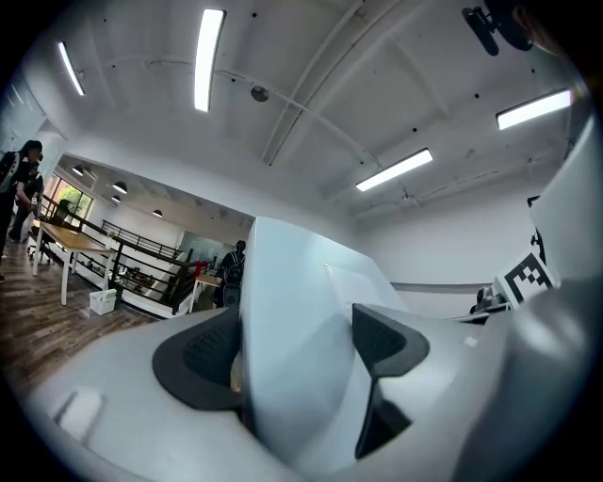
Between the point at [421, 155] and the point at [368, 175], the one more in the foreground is the point at [421, 155].
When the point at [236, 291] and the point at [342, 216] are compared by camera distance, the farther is the point at [342, 216].
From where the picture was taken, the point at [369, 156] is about 183 cm away.
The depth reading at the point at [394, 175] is 182 cm.
